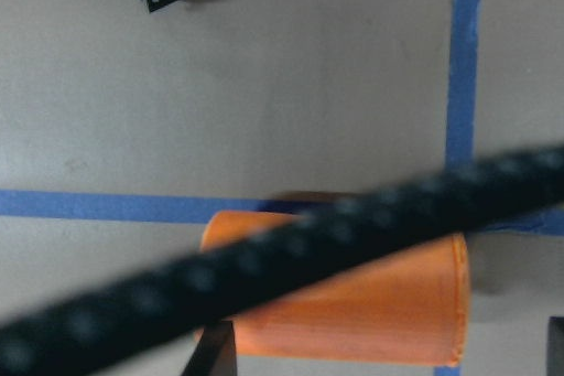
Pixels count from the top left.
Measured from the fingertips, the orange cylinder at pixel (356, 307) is 14 mm away.
